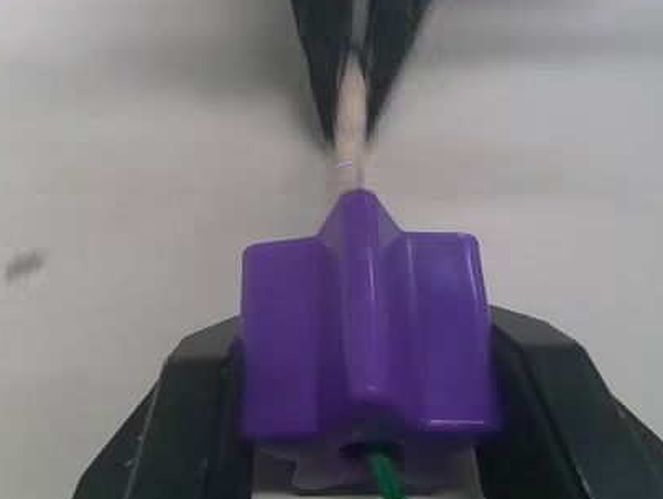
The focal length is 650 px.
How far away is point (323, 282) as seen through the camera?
0.269 ft

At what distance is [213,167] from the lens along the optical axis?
12.7 cm

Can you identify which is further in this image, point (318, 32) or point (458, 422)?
point (318, 32)

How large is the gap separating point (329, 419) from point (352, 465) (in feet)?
0.039

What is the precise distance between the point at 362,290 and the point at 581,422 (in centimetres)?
2.7

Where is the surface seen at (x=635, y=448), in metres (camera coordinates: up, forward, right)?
(-0.019, 0.063, 0.030)

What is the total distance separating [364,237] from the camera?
0.260ft

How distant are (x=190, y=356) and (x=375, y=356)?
2.2 centimetres

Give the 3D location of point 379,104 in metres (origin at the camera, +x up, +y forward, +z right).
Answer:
(0.027, 0.122, 0.009)

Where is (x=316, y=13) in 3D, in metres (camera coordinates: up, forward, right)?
(0.042, 0.117, -0.003)

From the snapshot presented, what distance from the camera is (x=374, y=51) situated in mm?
118

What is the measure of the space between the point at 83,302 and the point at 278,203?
0.039m

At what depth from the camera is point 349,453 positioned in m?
0.078

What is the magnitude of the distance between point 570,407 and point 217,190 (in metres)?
0.079

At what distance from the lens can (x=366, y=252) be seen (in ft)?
0.257

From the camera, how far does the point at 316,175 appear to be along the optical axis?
127mm

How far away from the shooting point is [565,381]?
2.76 inches

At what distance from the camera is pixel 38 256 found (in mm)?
115
